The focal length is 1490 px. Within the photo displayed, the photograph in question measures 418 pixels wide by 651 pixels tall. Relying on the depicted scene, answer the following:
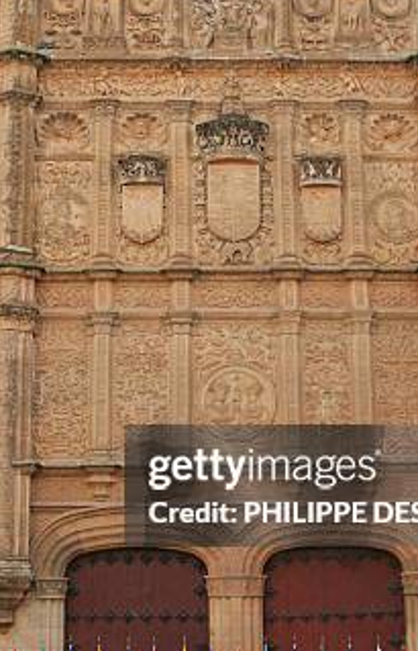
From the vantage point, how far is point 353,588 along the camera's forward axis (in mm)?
17692

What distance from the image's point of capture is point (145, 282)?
18321mm

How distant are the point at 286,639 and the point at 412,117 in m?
6.69

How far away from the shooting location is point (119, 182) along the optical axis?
18615 mm

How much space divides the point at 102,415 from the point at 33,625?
2.54 m

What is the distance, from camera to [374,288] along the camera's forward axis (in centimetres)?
1840

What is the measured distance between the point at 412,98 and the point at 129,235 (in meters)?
4.04

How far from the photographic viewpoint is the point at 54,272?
18258mm

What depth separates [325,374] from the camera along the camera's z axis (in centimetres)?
1813

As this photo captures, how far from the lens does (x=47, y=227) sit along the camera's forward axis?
18.5m

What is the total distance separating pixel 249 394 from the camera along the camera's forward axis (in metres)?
18.0

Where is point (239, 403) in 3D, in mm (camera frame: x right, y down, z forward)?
(369, 933, 18004)

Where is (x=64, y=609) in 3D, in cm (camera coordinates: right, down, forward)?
(-168, 328, 1741)

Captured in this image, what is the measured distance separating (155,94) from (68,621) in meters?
6.59

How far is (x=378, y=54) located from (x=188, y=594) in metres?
7.23

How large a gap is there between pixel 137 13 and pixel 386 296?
491 cm

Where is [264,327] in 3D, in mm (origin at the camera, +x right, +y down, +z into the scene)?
(675, 24, 18267)

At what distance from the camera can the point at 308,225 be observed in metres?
18.6
